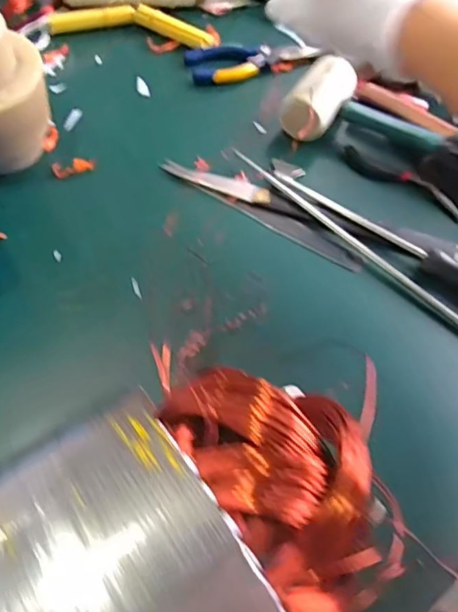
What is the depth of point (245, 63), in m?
0.552
